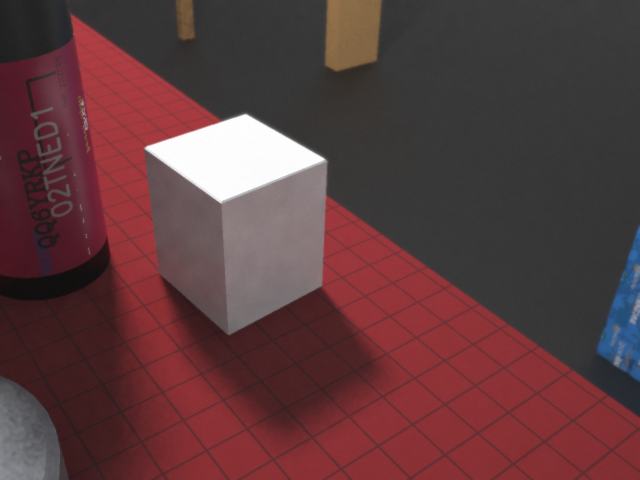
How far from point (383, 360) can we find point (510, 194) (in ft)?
6.77

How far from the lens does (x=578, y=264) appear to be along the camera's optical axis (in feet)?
6.60

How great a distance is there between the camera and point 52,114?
0.33 meters

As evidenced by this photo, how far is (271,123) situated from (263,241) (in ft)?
7.83

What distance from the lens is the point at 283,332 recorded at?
0.36 m

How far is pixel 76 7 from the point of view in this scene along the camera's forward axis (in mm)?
3731

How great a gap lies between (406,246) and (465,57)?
5.180ft

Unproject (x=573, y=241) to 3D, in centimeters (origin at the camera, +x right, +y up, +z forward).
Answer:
(74.1, -0.4, 210.6)

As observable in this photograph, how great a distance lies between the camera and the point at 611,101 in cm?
295.3

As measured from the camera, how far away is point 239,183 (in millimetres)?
325

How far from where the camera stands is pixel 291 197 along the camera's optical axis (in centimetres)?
34.1

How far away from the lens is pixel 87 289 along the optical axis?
0.38 metres

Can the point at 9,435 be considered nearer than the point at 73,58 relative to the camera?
Yes

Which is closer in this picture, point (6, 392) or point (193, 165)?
point (6, 392)

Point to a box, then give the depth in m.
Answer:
(238, 219), 0.324 m

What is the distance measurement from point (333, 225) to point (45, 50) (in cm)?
19.5

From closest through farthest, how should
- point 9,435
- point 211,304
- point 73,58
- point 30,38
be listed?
point 9,435
point 30,38
point 73,58
point 211,304

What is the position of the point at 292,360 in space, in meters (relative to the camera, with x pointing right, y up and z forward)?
(-0.013, -0.058, 0.344)
